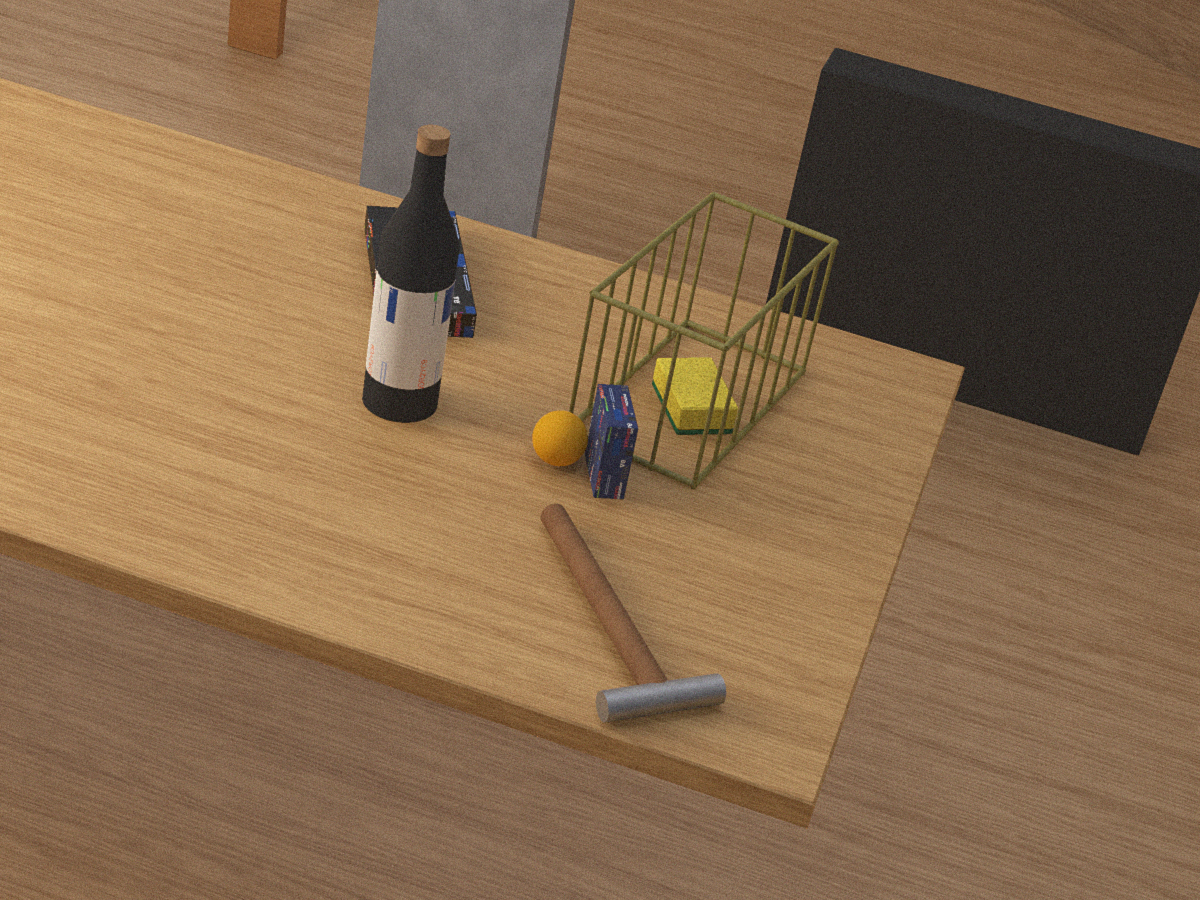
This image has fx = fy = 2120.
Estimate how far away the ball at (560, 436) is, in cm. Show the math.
Real size ≈ 5.3 cm
Endpoints: (560, 410), (560, 465)
Size in pixels = 465 - 410 = 55 px
Depth = focal length · real size / size in pixels = 2120 · 5.3 / 55 = 204.3 cm
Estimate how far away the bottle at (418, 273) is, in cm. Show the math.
Real size ≈ 7.4 cm
Endpoints: (377, 268), (454, 278)
Size in pixels = √((454 - 377)² + (278 - 268)²) = 78 px
Depth = focal length · real size / size in pixels = 2120 · 7.4 / 78 = 201.1 cm
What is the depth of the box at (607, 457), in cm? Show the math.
Real size ≈ 11.0 cm
Endpoints: (600, 497), (622, 385)
Size in pixels = √((622 - 600)² + (497 - 385)²) = 114 px
Depth = focal length · real size / size in pixels = 2120 · 11.0 / 114 = 204.6 cm
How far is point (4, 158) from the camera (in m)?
2.400
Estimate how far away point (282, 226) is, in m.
2.374
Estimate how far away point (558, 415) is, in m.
2.050
